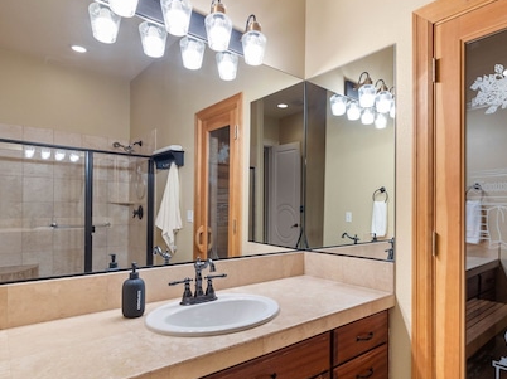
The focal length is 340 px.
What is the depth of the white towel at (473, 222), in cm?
146.2
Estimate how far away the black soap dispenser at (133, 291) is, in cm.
129.0
